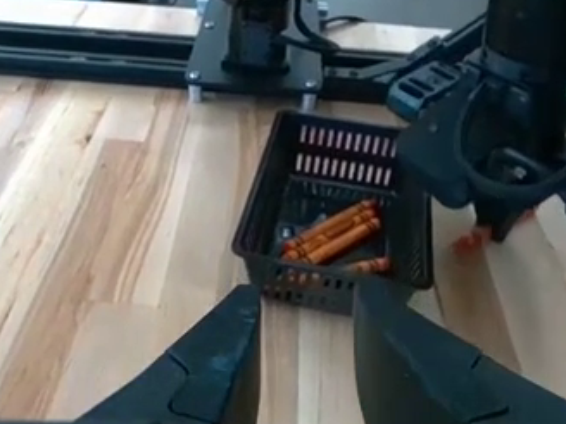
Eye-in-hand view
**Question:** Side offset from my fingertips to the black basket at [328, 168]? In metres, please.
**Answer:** 0.042 metres right

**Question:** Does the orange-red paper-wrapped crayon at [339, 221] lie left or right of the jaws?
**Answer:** right

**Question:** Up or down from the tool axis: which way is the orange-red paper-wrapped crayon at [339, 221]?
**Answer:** down

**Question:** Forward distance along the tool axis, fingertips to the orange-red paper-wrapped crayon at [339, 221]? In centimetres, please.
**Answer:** approx. 27.6 centimetres

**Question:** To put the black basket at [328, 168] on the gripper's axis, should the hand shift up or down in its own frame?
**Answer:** down

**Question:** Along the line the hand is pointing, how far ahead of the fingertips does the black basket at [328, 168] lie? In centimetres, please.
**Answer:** approx. 32.7 centimetres

